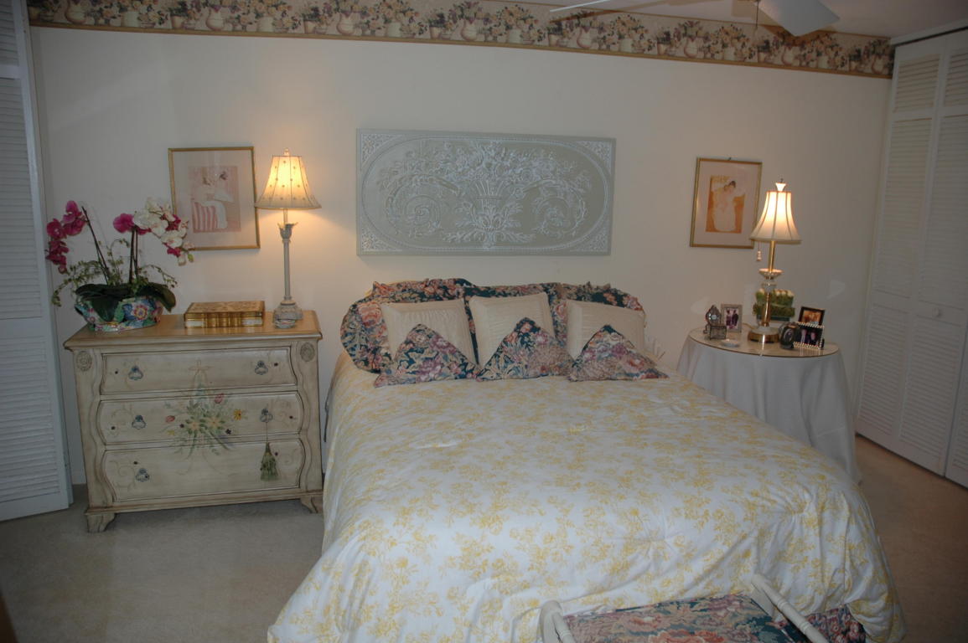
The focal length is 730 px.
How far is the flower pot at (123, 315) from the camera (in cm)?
336.2
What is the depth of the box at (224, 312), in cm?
338.6
